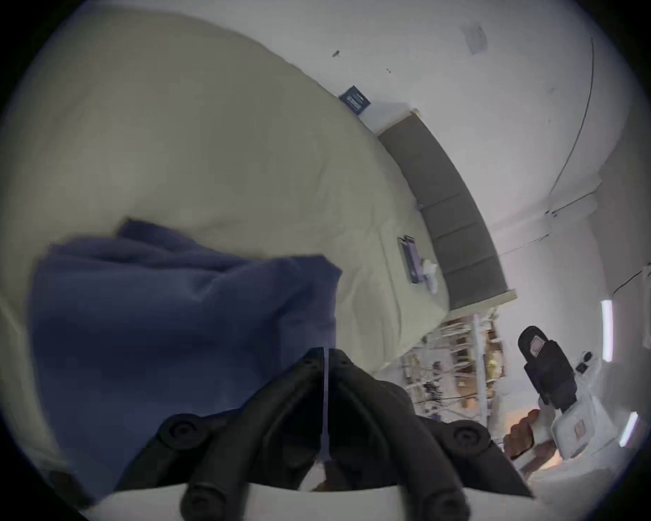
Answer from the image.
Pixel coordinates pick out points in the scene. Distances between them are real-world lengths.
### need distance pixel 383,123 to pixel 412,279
Straight line: 111.6 cm.

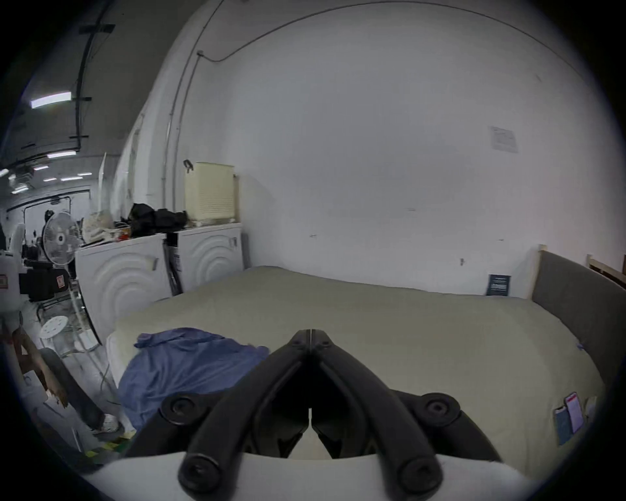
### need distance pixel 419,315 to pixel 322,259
Straight line: 74.3 cm.

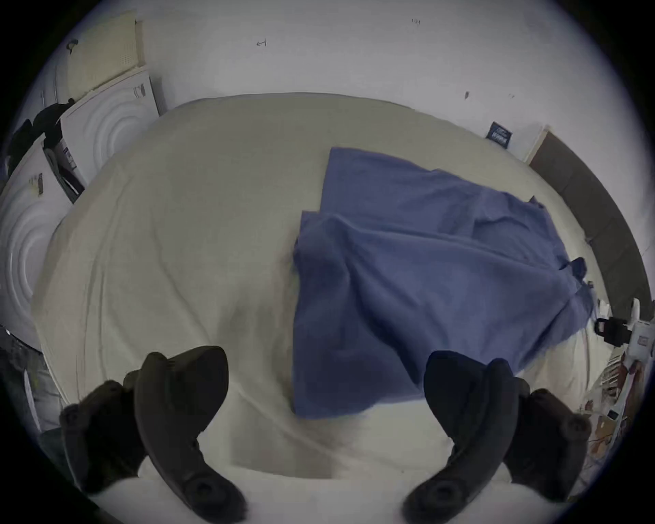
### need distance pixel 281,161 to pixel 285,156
Straight line: 1.8 cm.

